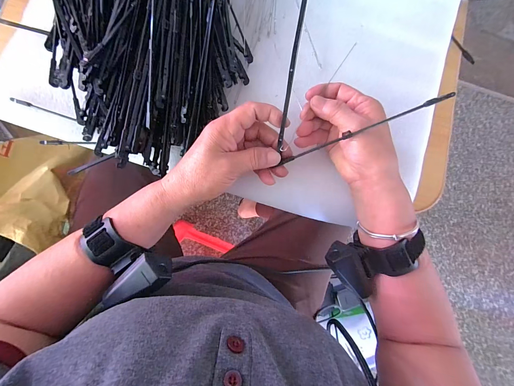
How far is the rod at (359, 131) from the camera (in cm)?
23.8
